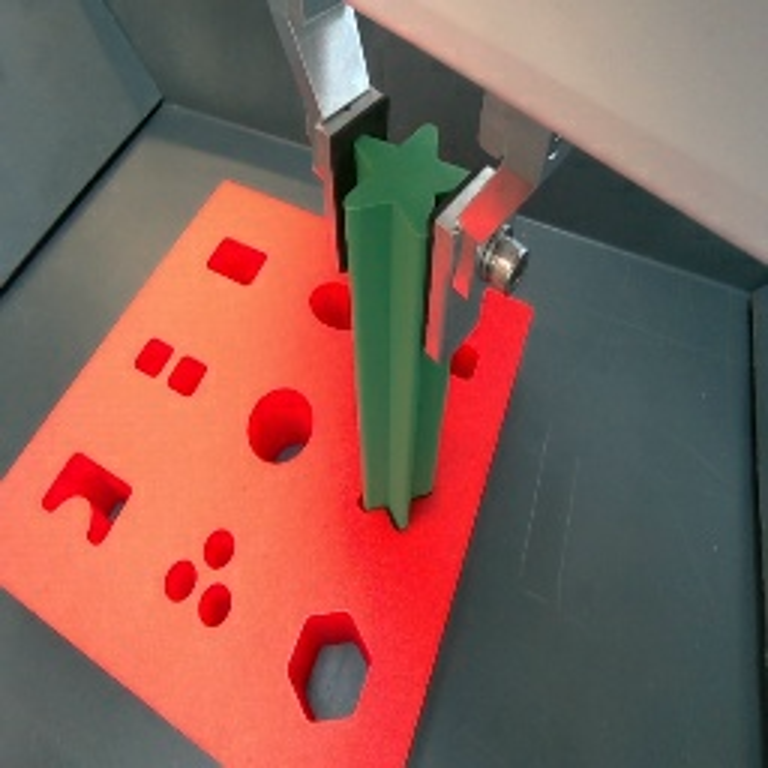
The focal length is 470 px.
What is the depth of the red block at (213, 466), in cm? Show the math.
True span ≈ 22.5 cm
Opposite edges: (62, 402), (457, 570)
Apparent span = √((457 − 62)² + (570 − 402)²) = 429 px
Distance = focal length × true span ÷ apparent span = 470 × 22.5 ÷ 429 = 24.7 cm
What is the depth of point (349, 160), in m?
0.137
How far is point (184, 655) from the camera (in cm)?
20.4
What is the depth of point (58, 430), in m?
0.254
